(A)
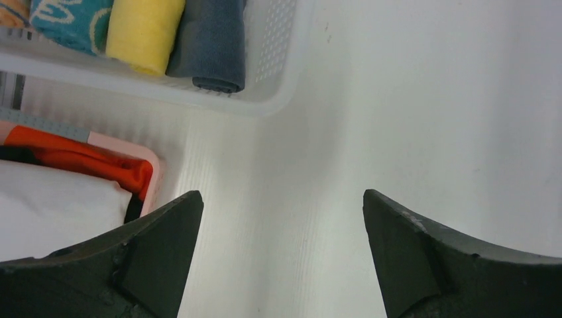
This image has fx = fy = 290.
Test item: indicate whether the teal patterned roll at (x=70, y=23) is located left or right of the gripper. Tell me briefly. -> Looks like left.
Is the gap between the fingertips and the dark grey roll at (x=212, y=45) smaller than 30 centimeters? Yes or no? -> yes
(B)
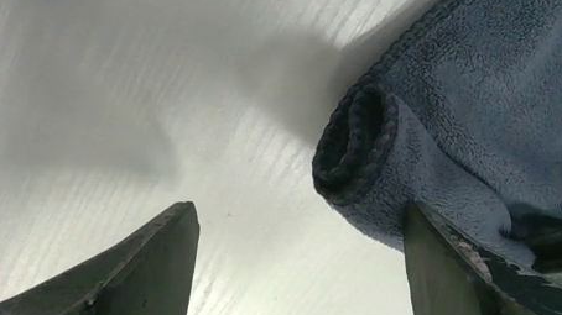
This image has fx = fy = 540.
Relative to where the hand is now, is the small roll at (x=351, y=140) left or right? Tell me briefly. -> I'd say right.
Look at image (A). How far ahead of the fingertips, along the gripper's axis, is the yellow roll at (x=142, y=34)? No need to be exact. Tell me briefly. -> 19 centimeters from the fingertips.
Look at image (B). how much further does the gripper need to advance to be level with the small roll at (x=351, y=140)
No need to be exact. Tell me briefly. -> It's 2 centimeters.
